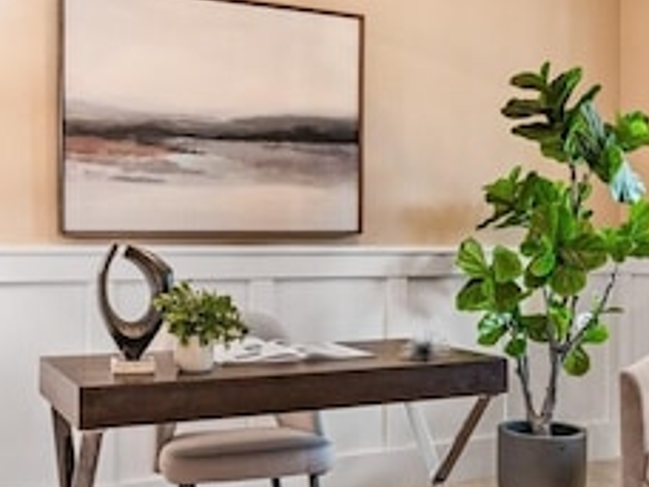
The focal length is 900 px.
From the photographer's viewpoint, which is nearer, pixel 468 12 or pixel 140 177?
pixel 140 177

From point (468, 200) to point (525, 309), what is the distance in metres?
0.60

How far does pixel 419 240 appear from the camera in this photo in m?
4.10

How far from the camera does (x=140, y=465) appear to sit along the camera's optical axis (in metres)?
3.46

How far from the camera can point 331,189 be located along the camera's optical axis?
3830 millimetres

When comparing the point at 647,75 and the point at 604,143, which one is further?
the point at 647,75

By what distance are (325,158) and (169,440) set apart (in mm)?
1485

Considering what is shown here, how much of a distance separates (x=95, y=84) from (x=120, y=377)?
151 centimetres

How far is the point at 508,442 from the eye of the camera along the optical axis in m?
3.59

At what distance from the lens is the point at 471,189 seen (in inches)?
165

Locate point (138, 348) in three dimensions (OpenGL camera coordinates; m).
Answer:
(-0.50, -0.28, -2.47)

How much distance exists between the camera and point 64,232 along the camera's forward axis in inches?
133

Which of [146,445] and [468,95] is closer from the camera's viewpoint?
[146,445]

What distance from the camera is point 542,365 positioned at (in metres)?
4.30

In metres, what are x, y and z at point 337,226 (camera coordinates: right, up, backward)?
(0.06, 0.07, -3.84)

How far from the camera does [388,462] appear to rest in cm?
392

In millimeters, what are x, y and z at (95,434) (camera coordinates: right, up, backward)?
(-551, -463, -2221)

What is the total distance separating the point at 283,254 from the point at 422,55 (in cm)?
116

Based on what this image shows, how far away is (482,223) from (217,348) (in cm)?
171

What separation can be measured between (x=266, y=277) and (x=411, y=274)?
69 centimetres

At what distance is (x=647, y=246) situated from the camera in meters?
3.50
